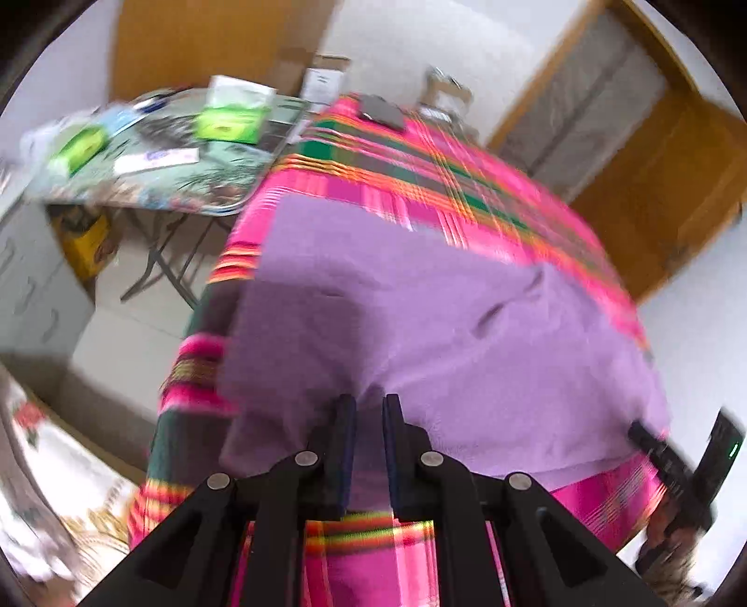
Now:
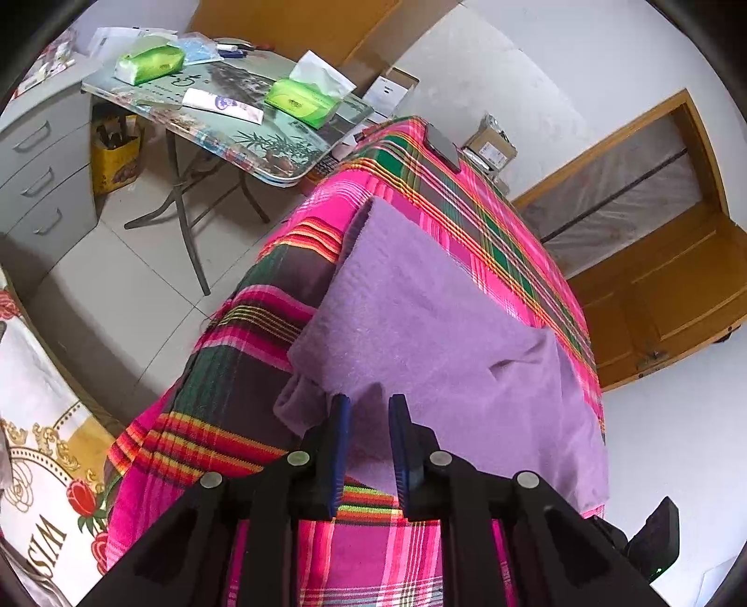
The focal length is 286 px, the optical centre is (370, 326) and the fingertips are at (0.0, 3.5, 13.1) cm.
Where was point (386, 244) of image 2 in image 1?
[306, 237]
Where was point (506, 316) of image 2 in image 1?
[491, 262]
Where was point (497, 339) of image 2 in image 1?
[482, 290]
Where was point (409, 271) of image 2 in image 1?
[343, 256]
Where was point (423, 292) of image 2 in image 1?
[367, 272]
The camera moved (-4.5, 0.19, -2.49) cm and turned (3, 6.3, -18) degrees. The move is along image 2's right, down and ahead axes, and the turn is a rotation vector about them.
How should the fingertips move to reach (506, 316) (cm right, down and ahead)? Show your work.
Match in image 1: (491, 262)
Lens distortion: small
With the camera's turn undone = (491, 262) rotated by (-3, -6.3, 18) degrees = (466, 313)
Shift in x = 466 - 506 = -40 px
Pixels from centre = 466 - 370 = 96 px
Depth = (focal length * move right - pixels from centre * move ahead) / shift = (286 * (-4.5) - 96 * (-2.49)) / (-40) = (-1287 - (-239.04)) / (-40) = -1047.96 / (-40) = 26.2 cm
Right of the camera: about 13.6 cm
Down from the camera: about -1.0 cm
Offset = (right, down, depth) - fingertips = (13.6, -1.0, 26.2) - (0.0, 3.5, 13.1) = (13.6, -4.5, 13.1) cm
Between the fingers? no
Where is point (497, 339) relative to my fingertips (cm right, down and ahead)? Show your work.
Match in image 1: (482, 290)
Lens distortion: too large to triangulate
Depth: about 23.0 cm
Right of the camera: about 11.1 cm
Down from the camera: about 1.1 cm
Offset = (right, down, depth) - fingertips = (11.1, 1.1, 23.0) - (0.0, 3.5, 13.1) = (11.1, -2.4, 9.9) cm
Between the fingers? no
